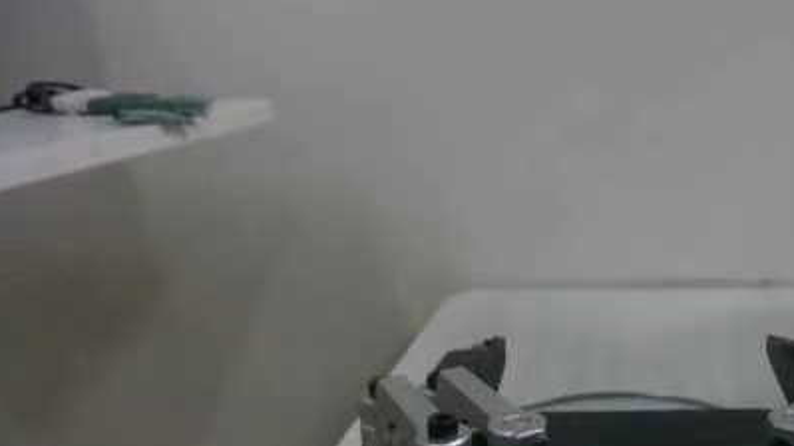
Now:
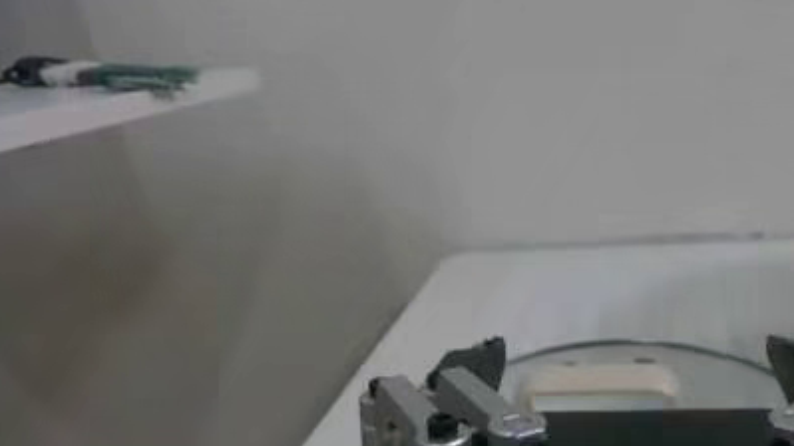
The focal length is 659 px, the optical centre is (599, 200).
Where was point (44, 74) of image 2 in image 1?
[55, 101]
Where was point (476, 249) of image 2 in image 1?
[481, 286]
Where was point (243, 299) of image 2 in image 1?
[242, 328]
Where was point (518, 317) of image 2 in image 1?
[522, 361]
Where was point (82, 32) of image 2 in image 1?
[95, 57]
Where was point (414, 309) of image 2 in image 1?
[417, 348]
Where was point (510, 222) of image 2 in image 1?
[516, 259]
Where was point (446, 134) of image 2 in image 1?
[455, 169]
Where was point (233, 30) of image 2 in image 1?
[246, 60]
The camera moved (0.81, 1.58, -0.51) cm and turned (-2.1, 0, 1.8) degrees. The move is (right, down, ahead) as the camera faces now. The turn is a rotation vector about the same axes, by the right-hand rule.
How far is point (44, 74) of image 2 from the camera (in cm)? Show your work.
In image 1: (55, 101)
Lens distortion: small
Without the rotation = (55, 101) rotated by (2.1, 0, -1.8) degrees = (49, 93)
Parallax in y = 93 − 74 = 19 px
Pixels from centre = 93 − 200 = -107 px
Depth = (focal length × move down − pixels from centre × move ahead) / parallax = (659 × 1.58 − (-107) × (-0.51)) / 19 = (1041.22 − 54.57) / 19 = 986.65 / 19 = 51.9 cm
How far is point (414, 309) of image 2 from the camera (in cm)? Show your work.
In image 1: (417, 348)
Lens distortion: small
Without the rotation = (417, 348) rotated by (2.1, 0, -1.8) degrees = (423, 328)
Parallax in y = 328 − 309 = 19 px
Pixels from centre = 328 − 200 = 128 px
Depth = (focal length × move down − pixels from centre × move ahead) / parallax = (659 × 1.58 − 128 × (-0.51)) / 19 = (1041.22 − (-65.28)) / 19 = 1106.5 / 19 = 58.2 cm
